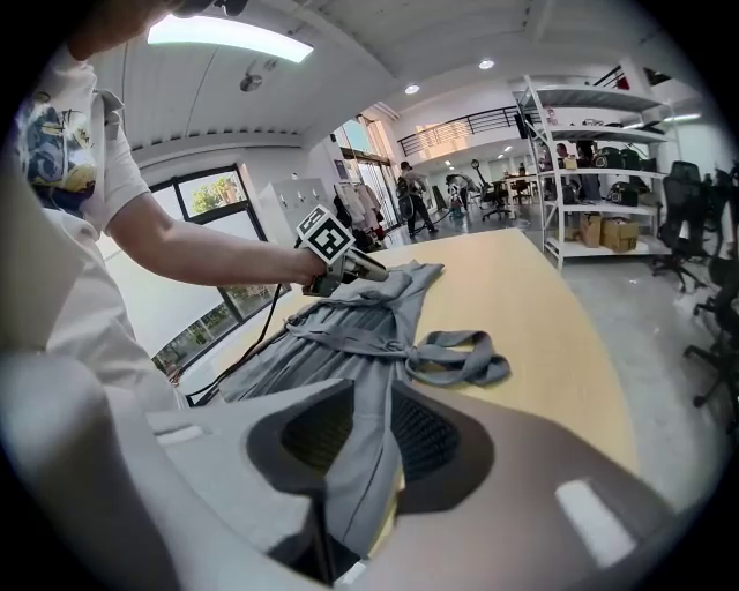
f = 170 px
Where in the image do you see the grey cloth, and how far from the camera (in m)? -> (372,399), 0.208 m
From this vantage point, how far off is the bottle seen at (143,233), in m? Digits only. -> No bottle visible
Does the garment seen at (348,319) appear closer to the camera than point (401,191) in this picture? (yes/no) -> Yes
